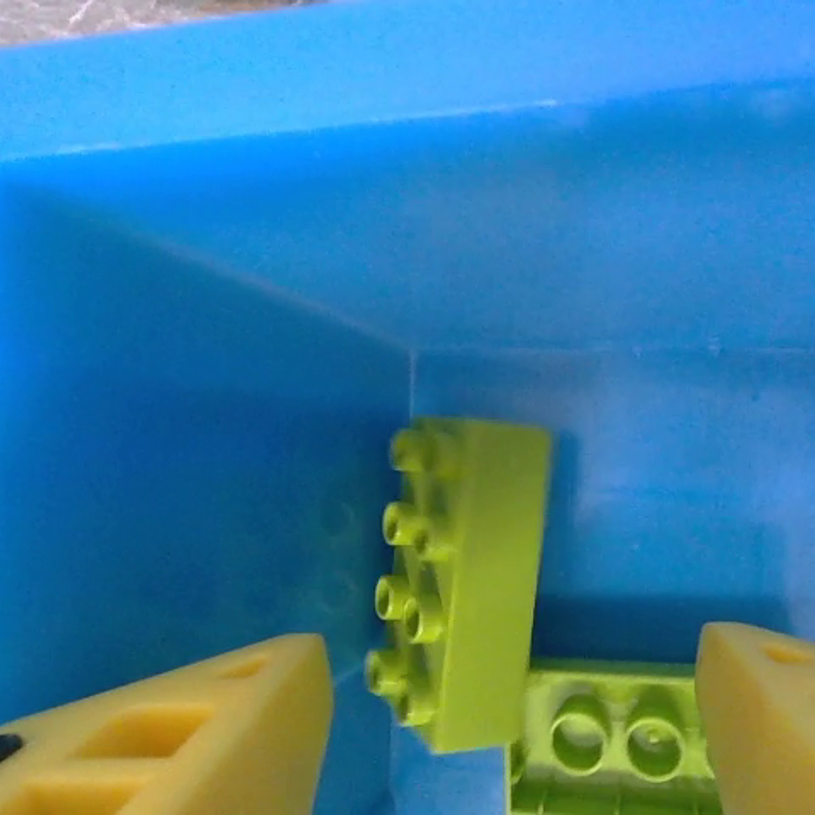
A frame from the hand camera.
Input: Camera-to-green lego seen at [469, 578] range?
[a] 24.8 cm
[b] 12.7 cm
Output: [b]
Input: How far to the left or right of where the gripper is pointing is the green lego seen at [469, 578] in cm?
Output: left by 0.8 cm
